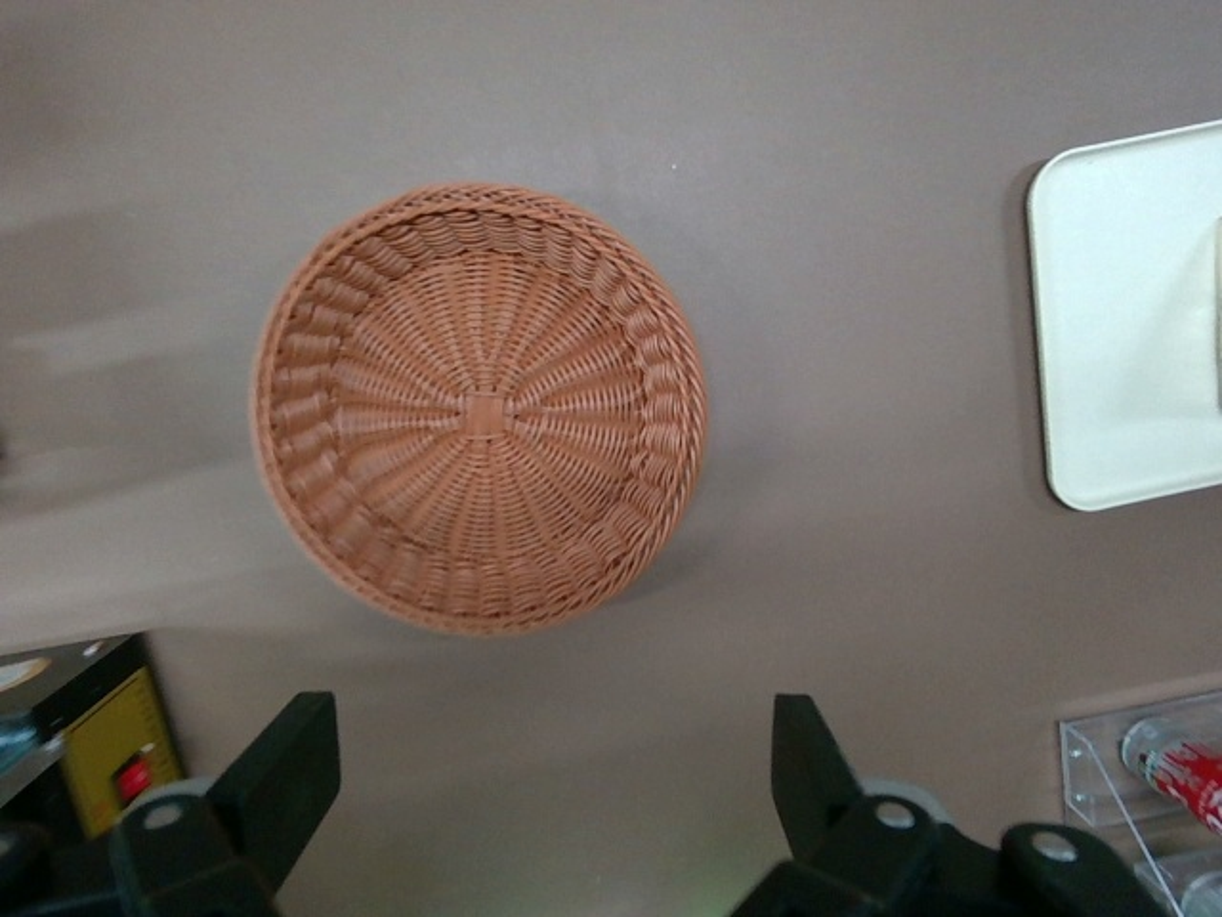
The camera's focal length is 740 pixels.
(1) Does the width of the round reddish-brown wicker basket exceed 60 centimeters?
Solution: no
(2) Camera-to-round reddish-brown wicker basket range?
Solution: roughly 52.3 centimeters
